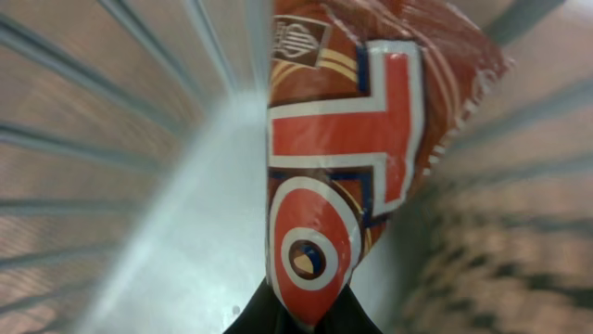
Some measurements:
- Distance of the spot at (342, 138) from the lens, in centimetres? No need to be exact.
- 7cm
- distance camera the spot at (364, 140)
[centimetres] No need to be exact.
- 7cm
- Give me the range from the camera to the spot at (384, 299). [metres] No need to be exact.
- 0.26m
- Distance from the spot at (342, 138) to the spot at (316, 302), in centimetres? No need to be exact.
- 4cm
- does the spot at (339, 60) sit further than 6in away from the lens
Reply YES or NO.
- NO
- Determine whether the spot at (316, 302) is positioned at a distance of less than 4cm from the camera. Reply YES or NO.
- NO
